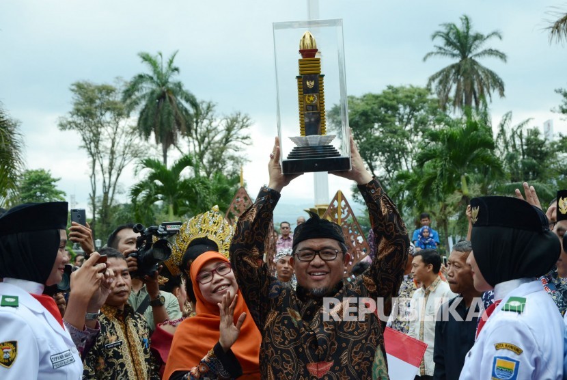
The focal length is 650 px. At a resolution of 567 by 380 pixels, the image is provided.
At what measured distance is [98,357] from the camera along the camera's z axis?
12.3 feet

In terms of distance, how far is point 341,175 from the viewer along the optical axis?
140 inches

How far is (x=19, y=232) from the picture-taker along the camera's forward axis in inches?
110

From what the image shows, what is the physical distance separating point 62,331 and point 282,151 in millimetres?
1496

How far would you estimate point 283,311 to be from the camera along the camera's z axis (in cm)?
342

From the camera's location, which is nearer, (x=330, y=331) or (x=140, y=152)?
(x=330, y=331)

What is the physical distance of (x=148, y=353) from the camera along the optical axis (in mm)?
4086

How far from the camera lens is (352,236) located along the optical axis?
8.06 meters

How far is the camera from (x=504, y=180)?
23.6m

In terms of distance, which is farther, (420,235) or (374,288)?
(420,235)

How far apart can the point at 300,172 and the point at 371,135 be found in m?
36.0

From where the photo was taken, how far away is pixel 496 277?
2.87 m

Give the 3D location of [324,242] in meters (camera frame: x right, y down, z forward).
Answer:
(0.23, 0.29, 3.55)

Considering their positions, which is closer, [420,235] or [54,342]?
[54,342]

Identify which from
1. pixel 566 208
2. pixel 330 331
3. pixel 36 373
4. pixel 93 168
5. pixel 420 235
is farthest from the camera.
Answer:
pixel 93 168

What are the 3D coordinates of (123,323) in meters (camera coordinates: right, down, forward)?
(-0.99, 0.83, 4.04)

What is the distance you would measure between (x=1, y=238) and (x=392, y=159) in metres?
37.2

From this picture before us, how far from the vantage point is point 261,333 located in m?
3.48

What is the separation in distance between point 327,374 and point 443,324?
215 cm

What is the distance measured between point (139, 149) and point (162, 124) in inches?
97.7

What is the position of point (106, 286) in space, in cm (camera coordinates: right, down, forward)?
(-95, 52, 351)

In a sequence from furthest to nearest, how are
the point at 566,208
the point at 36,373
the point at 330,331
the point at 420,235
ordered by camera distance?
the point at 420,235 → the point at 566,208 → the point at 330,331 → the point at 36,373

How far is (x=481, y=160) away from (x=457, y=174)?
2.75ft
